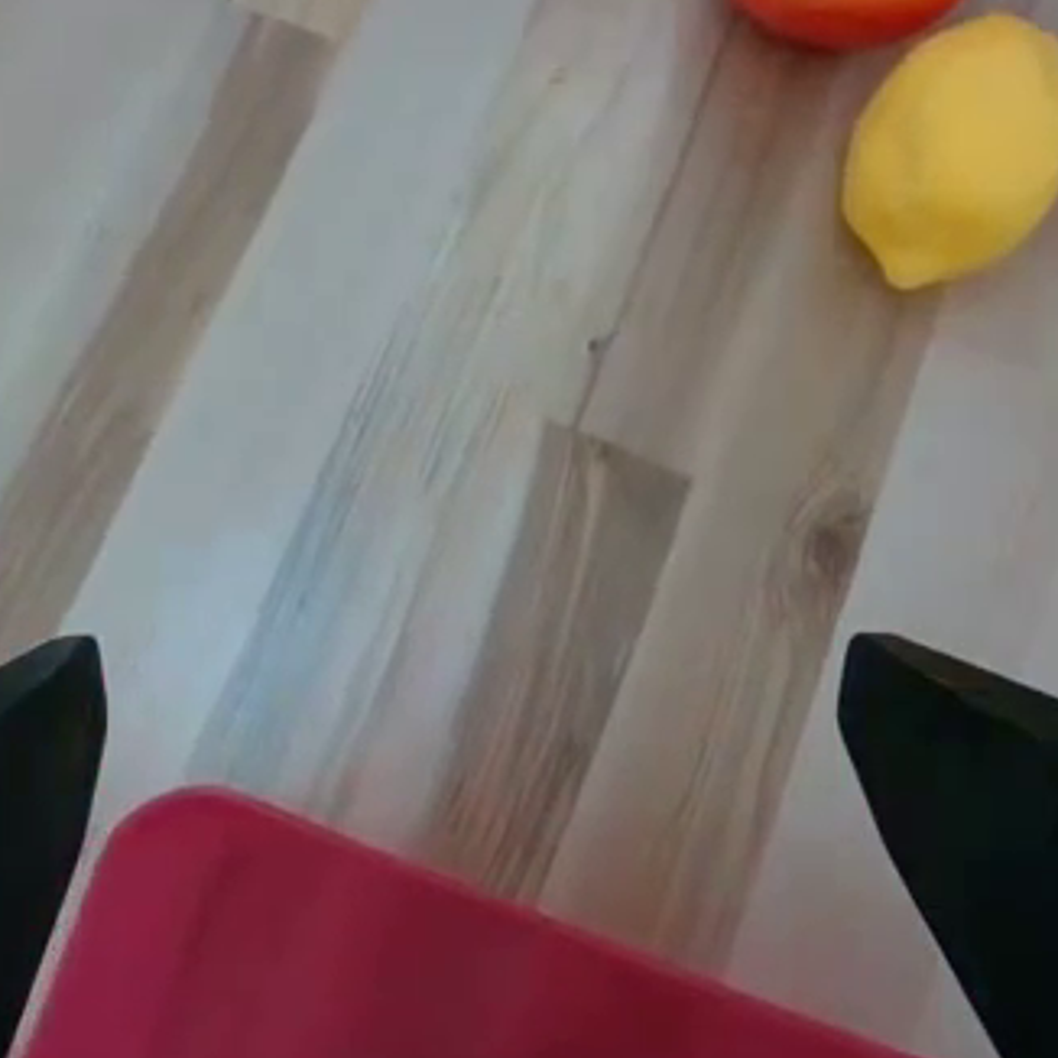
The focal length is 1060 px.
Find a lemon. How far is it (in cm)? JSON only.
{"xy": [968, 124], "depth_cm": 24.1}
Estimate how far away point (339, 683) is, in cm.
25.7
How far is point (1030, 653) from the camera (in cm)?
25.3
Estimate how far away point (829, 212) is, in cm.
28.2
